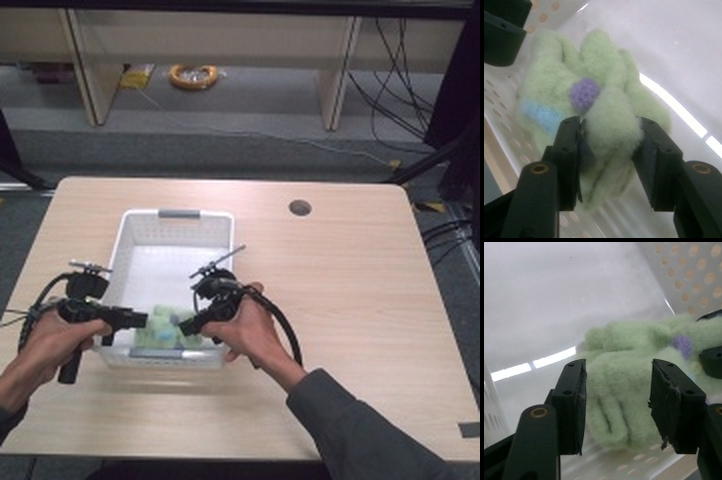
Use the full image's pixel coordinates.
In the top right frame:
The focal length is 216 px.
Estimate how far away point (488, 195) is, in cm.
9.5
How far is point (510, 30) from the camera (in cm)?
10.3
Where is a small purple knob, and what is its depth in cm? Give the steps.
Pixel: (585, 93)
Opposite edges: (572, 105), (595, 82)
Apparent size = sqrt((595 - 572)^2 + (105 - 82)^2) = 33 px
Physical size: about 1.4 cm
Distance = focal length * physical size / apparent size = 216 * 1.4 / 33 = 9.2 cm
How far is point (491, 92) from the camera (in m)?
0.184
